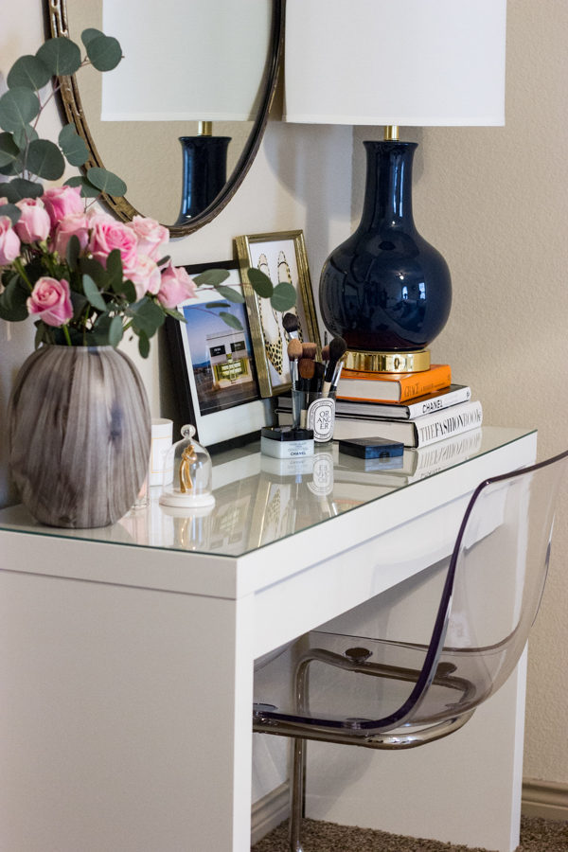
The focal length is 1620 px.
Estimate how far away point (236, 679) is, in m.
2.17
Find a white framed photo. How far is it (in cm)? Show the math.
Pixel: (216, 364)
Endpoints: (201, 264), (225, 440)
Size in the image = √((225 − 201)² + (440 − 264)²) = 178 px
Real size ≈ 30.5 cm
Depth = focal length × real size ÷ size in the image = 1620 × 30.5 ÷ 178 = 277.6 cm
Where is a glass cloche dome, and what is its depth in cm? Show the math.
Pixel: (187, 473)
Endpoints: (187, 505), (188, 425)
Size in the image = √((188 − 187)² + (505 − 425)²) = 80 px
Real size ≈ 12.0 cm
Depth = focal length × real size ÷ size in the image = 1620 × 12.0 ÷ 80 = 243.0 cm
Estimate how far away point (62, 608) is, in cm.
224.7
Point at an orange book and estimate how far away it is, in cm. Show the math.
Pixel: (392, 384)
Endpoints: (337, 389), (451, 379)
Size in the image = √((451 − 337)² + (389 − 379)²) = 114 px
Real size ≈ 20.6 cm
Depth = focal length × real size ÷ size in the image = 1620 × 20.6 ÷ 114 = 292.7 cm
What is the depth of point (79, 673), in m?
2.25
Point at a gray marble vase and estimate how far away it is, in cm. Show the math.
Pixel: (79, 434)
Endpoints: (79, 347), (79, 527)
Size in the image = 527 − 347 = 180 px
Real size ≈ 24.7 cm
Depth = focal length × real size ÷ size in the image = 1620 × 24.7 ÷ 180 = 222.3 cm
